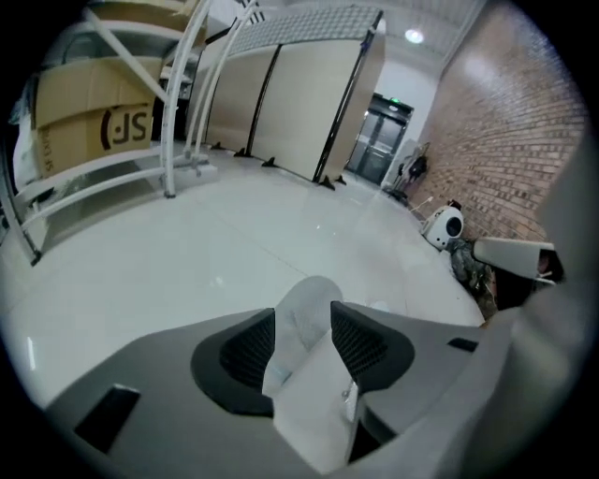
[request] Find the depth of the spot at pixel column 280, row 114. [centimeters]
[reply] About 107.6 cm.
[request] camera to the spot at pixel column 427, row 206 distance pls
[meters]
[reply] About 1.832 m from the camera.
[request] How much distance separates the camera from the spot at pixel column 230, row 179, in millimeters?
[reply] 749 mm or so.
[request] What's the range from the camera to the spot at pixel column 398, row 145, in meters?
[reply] Its depth is about 3.956 m.
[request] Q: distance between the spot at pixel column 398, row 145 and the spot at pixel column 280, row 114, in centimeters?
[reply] 511.9 cm or so.
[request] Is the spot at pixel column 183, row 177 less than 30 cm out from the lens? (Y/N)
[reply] N
